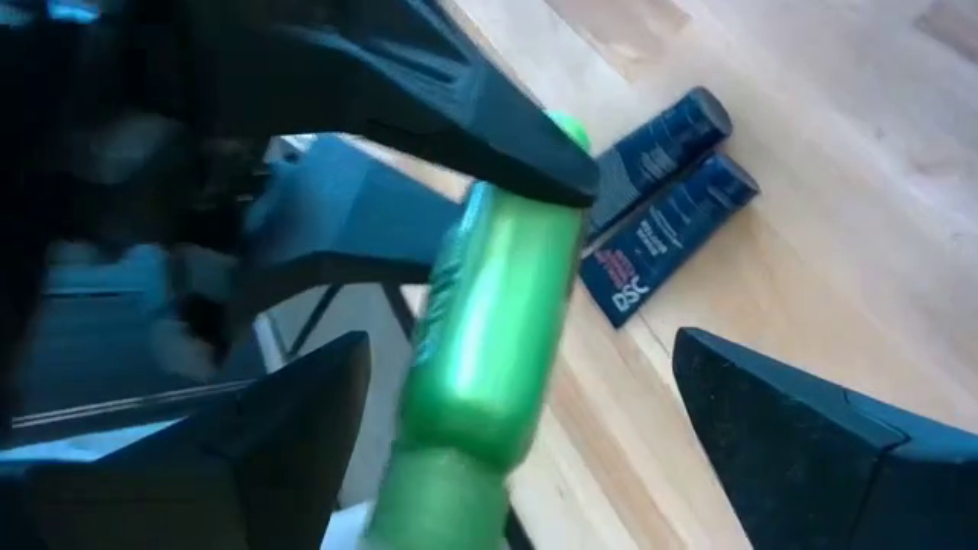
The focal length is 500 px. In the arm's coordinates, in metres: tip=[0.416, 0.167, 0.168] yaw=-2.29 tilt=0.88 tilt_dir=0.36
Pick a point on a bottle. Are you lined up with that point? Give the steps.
Bottle: pixel (489, 320)
Spot straight below the gripper: (538, 361)
Error right in the picture ≈ 0.008 m, after correcting for the viewing angle (in raw pixels, the point is left of the landing spot)
Error up in the picture ≈ 0.011 m
Picture right, in the arm's axes = (cos(yaw), sin(yaw)) = (cos(-2.29), sin(-2.29)) = (-0.659, -0.752)
Picture up, in the arm's axes = (-sin(yaw), cos(yaw)) = (0.752, -0.659)
Move = error right × picture right + error up × picture up = 0.008 × (-0.659, -0.752) + 0.011 × (0.752, -0.659) = (0.003, -0.013) m
Goal = tip + move = (0.416, 0.167) + (0.003, -0.013) = (0.419, 0.154) m
Distance to move = √(0.003² + (-0.013)²) = 0.013 m
Lined up (within 0.02 m)? 0.013 < 0.02, so yes
